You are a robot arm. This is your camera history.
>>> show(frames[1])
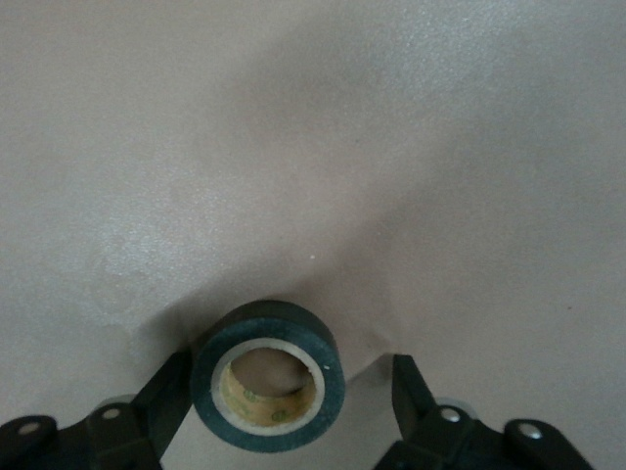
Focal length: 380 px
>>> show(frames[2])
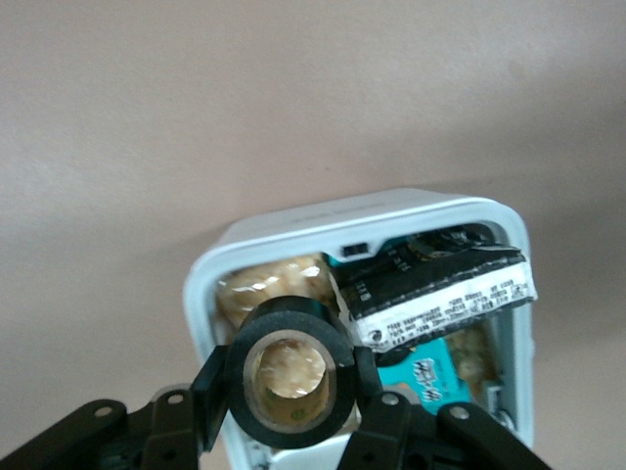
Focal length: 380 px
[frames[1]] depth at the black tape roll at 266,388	147 millimeters
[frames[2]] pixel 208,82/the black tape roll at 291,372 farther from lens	pixel 208,82
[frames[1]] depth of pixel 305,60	128 millimeters
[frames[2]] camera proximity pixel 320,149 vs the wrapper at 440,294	the wrapper at 440,294
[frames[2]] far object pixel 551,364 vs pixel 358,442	pixel 551,364
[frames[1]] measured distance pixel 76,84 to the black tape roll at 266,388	127 millimeters
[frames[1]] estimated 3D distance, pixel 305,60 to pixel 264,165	38 millimeters
